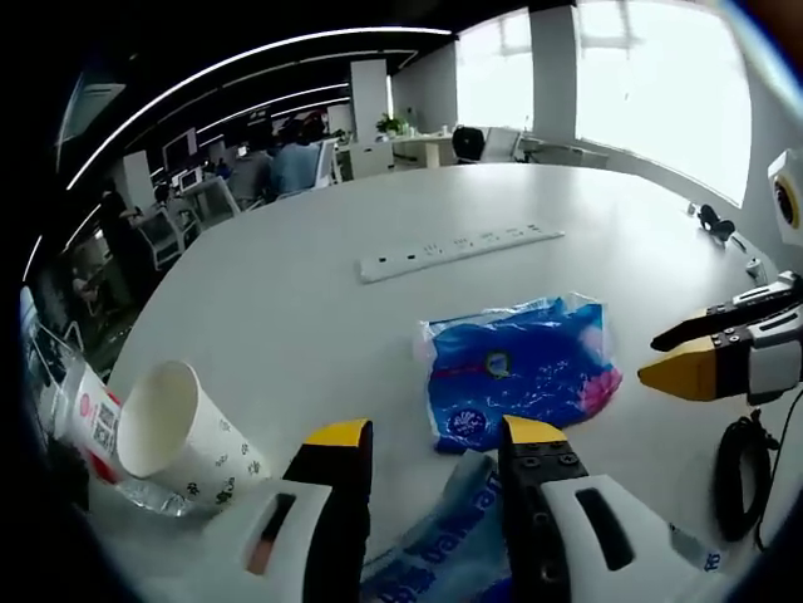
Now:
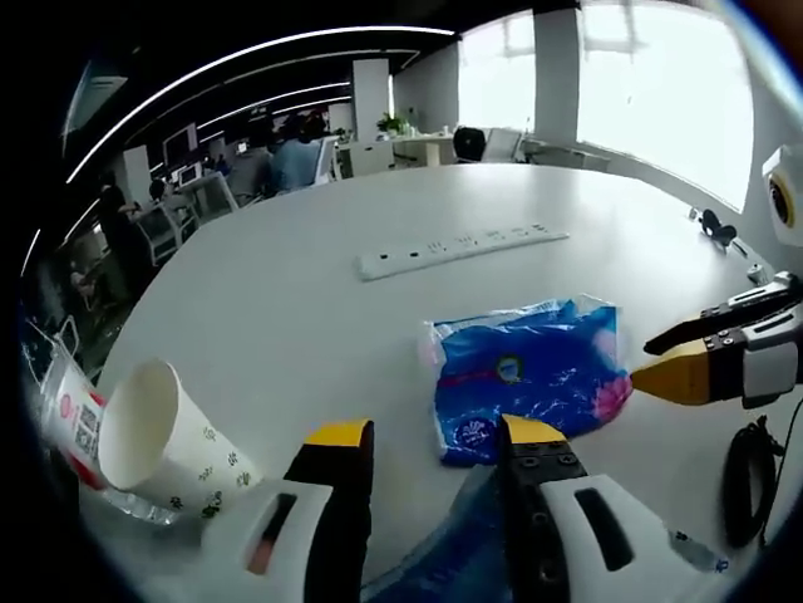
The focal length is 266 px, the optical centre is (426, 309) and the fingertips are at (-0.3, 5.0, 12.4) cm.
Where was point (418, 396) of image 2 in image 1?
[413, 390]
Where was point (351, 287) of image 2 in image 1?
[351, 289]
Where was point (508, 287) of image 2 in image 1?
[503, 286]
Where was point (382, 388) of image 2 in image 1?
[378, 385]
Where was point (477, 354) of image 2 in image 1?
[466, 350]
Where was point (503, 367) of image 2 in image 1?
[492, 362]
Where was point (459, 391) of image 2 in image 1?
[451, 384]
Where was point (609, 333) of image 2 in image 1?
[595, 329]
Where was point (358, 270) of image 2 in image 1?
[358, 274]
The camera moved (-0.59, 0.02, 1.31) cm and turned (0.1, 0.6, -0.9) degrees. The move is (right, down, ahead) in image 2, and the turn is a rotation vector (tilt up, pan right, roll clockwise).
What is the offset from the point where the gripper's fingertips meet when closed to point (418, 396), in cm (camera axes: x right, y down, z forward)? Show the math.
Same point in image 1: (413, 390)
Lens distortion: small
Corrected for the turn = (413, 390) rotated by (-0.1, -0.6, 0.9) degrees = (409, 390)
Shift in x = 409 - 418 = -9 px, too small to triangulate
Depth ≈ 15.8 cm
Right of the camera ≈ -0.5 cm
Down from the camera ≈ 5.4 cm
From the fingertips = (right, down, depth) - fingertips = (-0.5, 5.4, 15.8) - (-0.3, 5.0, 12.4) = (-0.2, 0.4, 3.4) cm
If I closed now, would that point be between the fingertips? no
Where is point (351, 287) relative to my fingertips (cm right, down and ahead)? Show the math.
Same point in image 1: (351, 289)
Lens distortion: small
Corrected for the turn = (351, 289) rotated by (-0.1, -0.6, 0.9) degrees = (348, 288)
Shift in x = 348 - 351 = -3 px, too small to triangulate
Depth ≈ 25.2 cm
Right of the camera ≈ -7.3 cm
Down from the camera ≈ -2.2 cm
From the fingertips = (right, down, depth) - fingertips = (-7.3, -2.2, 25.2) - (-0.3, 5.0, 12.4) = (-7.0, -7.2, 12.8) cm
If I closed now, would that point be between the fingertips? no
